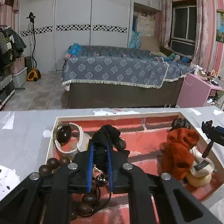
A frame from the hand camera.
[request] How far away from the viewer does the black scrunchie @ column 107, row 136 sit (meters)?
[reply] 0.121 m.
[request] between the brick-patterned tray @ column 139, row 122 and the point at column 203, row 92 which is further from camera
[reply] The point at column 203, row 92.
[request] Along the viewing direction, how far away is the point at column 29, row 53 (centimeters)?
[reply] 247.1 cm.
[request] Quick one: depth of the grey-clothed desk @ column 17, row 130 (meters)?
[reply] 0.240 m.
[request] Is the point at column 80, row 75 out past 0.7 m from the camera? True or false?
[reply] True.
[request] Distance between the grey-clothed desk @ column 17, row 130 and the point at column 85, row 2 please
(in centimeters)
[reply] 336.7 cm.
